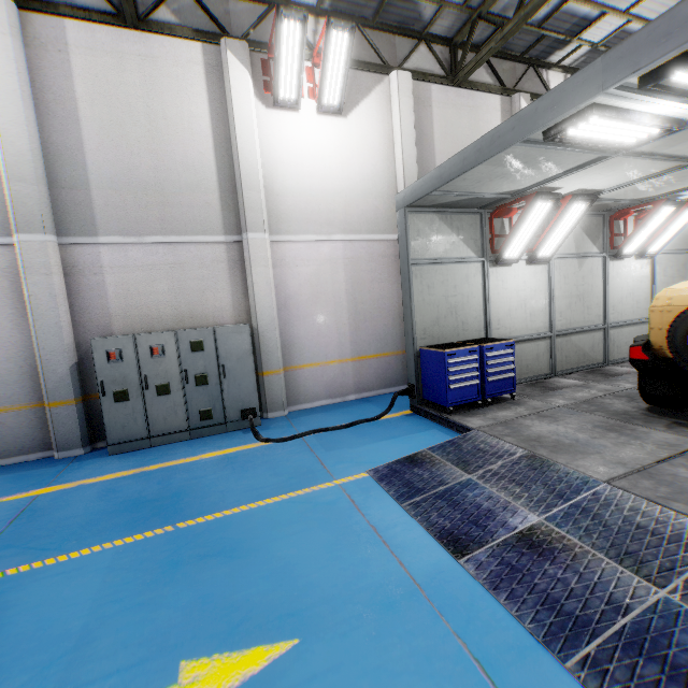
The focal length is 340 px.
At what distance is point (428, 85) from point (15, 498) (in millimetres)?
12103

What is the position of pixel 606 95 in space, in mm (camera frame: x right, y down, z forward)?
(2597, -2459, 3398)

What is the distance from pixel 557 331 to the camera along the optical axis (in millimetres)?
8562

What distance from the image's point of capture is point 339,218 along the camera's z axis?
27.5ft

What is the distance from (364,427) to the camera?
265 inches

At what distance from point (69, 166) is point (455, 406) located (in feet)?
28.4

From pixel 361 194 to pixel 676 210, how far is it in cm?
749

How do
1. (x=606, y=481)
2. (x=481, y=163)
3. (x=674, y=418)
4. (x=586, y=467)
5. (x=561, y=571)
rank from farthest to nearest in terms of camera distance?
(x=674, y=418)
(x=481, y=163)
(x=586, y=467)
(x=606, y=481)
(x=561, y=571)

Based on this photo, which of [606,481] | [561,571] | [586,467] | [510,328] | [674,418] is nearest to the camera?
[561,571]

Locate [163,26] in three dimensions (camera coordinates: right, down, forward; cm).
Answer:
(-356, -628, 680)

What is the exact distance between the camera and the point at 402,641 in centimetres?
241

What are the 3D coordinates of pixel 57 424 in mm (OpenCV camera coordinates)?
(-5348, 1495, 6422)

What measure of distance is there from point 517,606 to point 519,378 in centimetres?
644

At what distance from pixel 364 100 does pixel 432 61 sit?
8.01 ft

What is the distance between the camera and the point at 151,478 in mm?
5293

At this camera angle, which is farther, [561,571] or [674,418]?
[674,418]

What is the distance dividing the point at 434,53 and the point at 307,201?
543 cm

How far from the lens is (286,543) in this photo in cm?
354

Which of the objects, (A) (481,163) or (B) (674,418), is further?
(B) (674,418)

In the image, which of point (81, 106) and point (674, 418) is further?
point (81, 106)

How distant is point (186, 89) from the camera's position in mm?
7023

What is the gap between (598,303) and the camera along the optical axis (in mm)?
9039

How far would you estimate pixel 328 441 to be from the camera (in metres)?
6.18
